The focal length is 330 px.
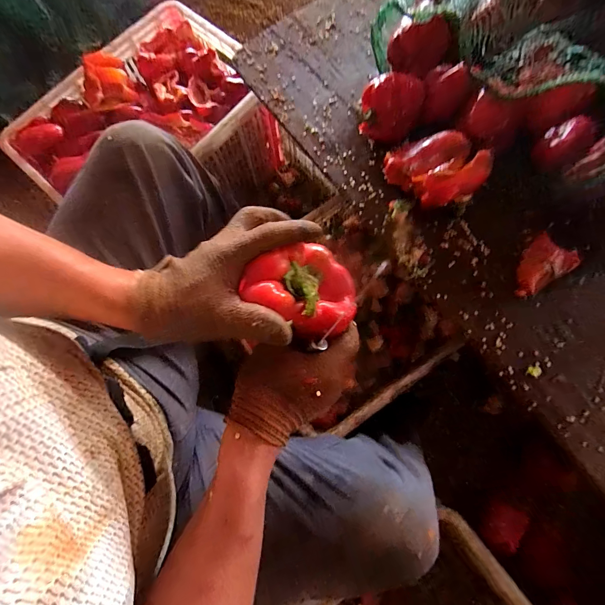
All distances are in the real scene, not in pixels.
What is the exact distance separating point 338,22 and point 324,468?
76.5cm

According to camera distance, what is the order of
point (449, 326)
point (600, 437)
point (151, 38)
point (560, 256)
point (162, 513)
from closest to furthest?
1. point (162, 513)
2. point (600, 437)
3. point (560, 256)
4. point (449, 326)
5. point (151, 38)

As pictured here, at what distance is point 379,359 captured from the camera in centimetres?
61.9

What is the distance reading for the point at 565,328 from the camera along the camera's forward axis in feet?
1.557

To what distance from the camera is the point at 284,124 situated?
22.91 inches

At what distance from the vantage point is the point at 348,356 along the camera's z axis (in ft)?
0.965

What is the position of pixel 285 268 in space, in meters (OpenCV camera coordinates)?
(-0.015, -0.029, 0.283)

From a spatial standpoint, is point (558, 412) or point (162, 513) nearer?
point (162, 513)

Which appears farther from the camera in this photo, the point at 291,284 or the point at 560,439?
the point at 560,439

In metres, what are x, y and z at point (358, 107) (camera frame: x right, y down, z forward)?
(0.099, -0.344, 0.578)

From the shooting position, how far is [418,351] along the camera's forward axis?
601mm

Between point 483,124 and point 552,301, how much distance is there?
0.956 feet

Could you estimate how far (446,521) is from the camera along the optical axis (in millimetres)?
492

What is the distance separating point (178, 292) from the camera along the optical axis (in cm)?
26.1

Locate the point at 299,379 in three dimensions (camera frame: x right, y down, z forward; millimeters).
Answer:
(-3, 63, 270)

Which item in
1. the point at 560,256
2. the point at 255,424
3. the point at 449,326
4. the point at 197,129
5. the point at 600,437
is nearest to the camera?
the point at 255,424

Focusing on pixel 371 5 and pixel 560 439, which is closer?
pixel 560 439

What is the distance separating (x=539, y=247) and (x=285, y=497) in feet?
1.633

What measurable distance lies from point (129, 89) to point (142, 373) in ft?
2.233

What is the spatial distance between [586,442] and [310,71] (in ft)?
2.381

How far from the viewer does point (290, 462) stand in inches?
15.11

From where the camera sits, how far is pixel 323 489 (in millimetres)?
354

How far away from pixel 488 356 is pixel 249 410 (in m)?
0.379
